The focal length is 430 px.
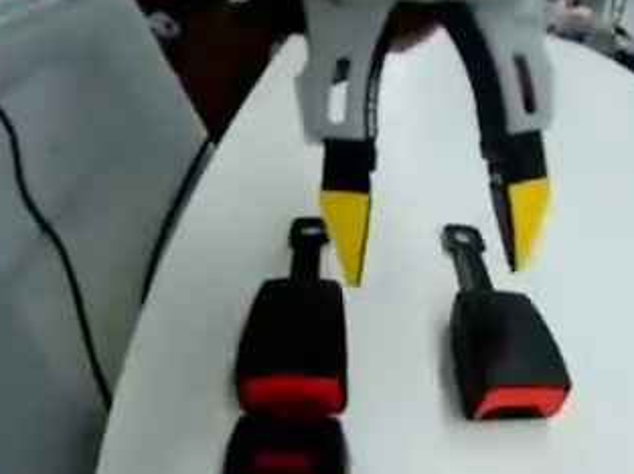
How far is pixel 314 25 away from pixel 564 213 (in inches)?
11.10

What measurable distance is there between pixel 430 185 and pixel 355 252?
0.19 meters

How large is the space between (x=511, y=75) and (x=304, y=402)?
0.16 meters

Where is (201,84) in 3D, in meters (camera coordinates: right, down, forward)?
(-0.359, -0.483, 1.233)

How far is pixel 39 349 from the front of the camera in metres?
0.18

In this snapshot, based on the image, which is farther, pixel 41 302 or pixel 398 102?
pixel 398 102

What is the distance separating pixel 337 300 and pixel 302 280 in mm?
23

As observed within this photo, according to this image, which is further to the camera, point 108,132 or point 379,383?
point 108,132

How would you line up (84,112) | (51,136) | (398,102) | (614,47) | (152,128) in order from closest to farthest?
1. (51,136)
2. (84,112)
3. (152,128)
4. (398,102)
5. (614,47)

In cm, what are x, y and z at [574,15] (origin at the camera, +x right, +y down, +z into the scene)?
(259.4, -267.6, 366.8)

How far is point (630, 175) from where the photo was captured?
424mm

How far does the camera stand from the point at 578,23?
370.1 cm

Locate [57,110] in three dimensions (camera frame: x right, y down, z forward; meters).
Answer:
(-0.163, -0.089, 0.227)

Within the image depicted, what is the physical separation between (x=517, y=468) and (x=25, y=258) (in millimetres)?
268

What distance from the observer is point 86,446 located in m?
0.19

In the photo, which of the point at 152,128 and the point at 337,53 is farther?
the point at 152,128

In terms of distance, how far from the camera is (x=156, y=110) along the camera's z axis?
1.120 ft

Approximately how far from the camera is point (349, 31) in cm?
15.3

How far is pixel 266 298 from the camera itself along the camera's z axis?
20.7 cm

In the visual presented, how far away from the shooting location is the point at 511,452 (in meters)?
0.16

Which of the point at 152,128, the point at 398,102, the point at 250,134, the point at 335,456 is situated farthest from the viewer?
the point at 398,102

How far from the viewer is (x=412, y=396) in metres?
0.19

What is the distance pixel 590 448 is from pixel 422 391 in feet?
0.31
